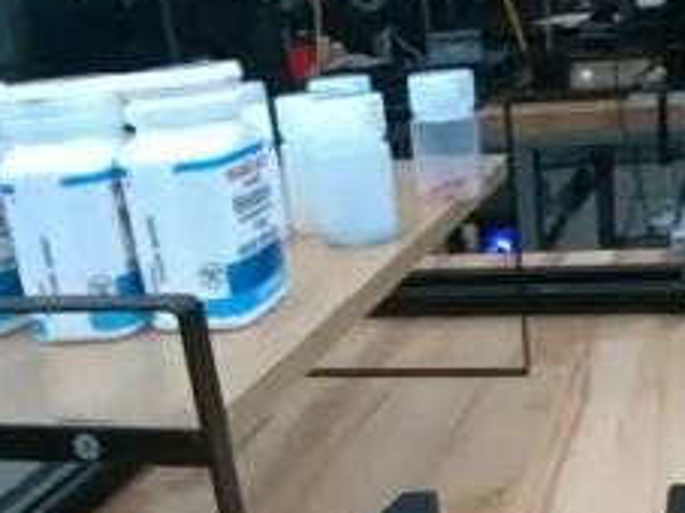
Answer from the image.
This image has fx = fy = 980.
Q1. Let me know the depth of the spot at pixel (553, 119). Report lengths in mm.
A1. approximately 2040 mm

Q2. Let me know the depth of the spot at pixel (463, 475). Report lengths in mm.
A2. approximately 513 mm

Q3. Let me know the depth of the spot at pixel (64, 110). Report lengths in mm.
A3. approximately 321 mm

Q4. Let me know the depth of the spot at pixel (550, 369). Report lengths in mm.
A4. approximately 641 mm

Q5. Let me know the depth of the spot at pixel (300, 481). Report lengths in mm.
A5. approximately 534 mm

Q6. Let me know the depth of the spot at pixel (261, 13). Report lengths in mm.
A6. approximately 4228 mm

